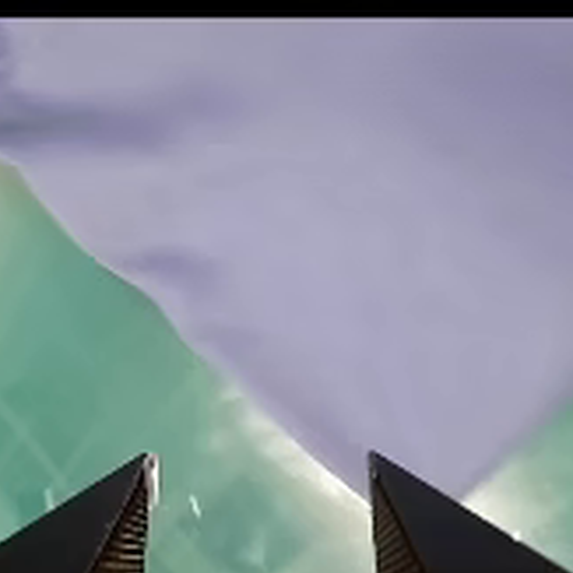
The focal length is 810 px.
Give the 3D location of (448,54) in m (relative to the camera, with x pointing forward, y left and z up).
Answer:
(0.336, -0.063, 0.091)

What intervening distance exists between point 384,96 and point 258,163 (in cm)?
6.1

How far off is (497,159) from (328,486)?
0.531 ft

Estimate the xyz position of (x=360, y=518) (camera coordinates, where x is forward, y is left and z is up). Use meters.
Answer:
(0.369, -0.034, -0.107)

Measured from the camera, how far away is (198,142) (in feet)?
1.216

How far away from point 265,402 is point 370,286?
76 millimetres

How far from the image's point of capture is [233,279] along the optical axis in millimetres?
373

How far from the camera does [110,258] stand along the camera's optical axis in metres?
0.395

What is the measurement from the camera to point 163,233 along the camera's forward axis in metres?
0.386

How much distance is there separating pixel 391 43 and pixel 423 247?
8.3 cm

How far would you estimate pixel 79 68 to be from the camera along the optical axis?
385 mm

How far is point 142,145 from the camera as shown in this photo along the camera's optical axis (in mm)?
382

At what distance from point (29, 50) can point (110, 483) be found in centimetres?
30.5

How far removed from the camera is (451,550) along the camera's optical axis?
5.02 inches

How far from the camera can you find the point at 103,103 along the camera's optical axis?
15.09 inches

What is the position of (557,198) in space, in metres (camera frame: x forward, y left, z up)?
(0.323, -0.103, 0.033)

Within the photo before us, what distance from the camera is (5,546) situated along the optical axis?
0.116 meters

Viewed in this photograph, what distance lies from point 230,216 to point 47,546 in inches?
10.46
